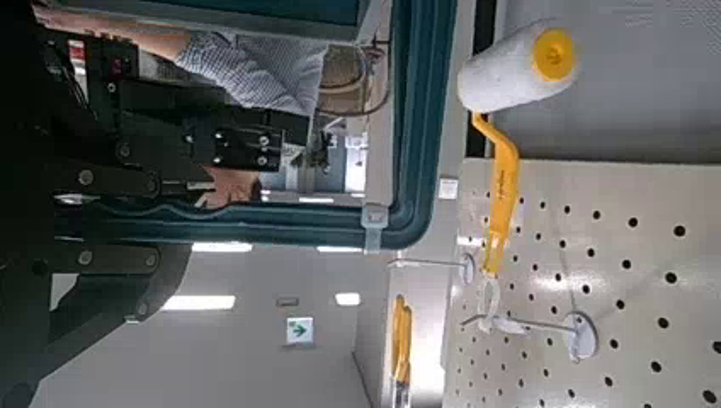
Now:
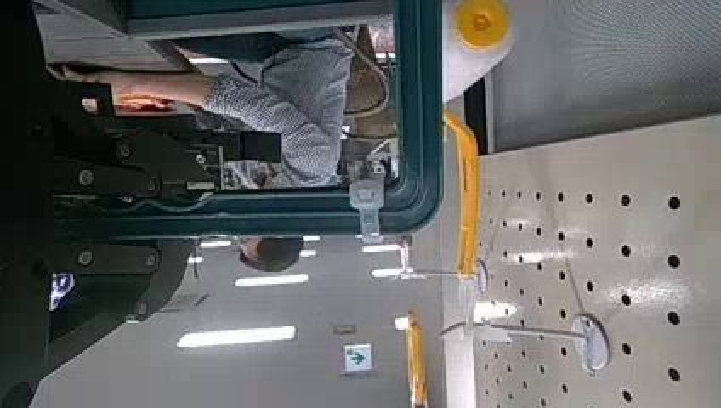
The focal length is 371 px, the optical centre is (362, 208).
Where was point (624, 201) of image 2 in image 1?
[632, 222]
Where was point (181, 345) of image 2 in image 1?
hidden
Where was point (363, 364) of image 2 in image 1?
[304, 336]
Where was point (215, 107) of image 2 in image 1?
[189, 65]
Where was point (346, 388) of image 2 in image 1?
[285, 359]
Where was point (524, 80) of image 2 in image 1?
hidden
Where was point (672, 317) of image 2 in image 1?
[661, 322]
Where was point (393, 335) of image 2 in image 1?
[335, 310]
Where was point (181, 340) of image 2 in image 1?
hidden
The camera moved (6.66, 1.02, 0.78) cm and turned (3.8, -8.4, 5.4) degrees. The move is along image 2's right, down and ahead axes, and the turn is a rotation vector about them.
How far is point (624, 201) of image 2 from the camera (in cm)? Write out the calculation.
In image 1: (632, 222)
Lens distortion: small
Corrected for the turn = (632, 222) rotated by (-3.8, 8.4, -5.4) degrees = (728, 218)
Shift in x = 728 - 624 = 104 px
Pixels from centre = 728 - 362 = 366 px
Depth = (focal length × move right - pixels from centre × move ahead) / shift = (371 × 6.66 - 366 × 0.78) / 104 = (2470.86 - 285.48) / 104 = 2185.38 / 104 = 21.0 cm
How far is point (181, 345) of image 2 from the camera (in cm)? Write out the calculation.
In image 1: hidden, so can't triangulate
Estimated depth ≈ 322.9 cm
